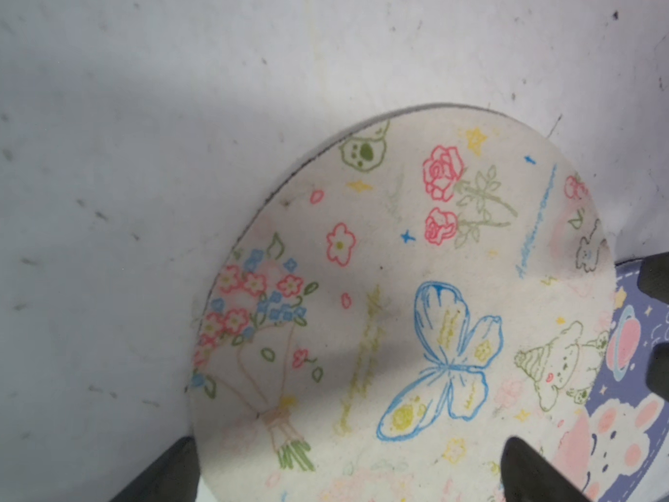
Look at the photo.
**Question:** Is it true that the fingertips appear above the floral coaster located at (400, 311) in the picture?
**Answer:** no

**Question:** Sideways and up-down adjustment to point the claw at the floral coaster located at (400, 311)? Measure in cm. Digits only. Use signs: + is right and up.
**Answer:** (1.5, 2.6)

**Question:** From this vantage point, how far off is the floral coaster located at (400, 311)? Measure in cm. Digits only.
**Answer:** 11.2

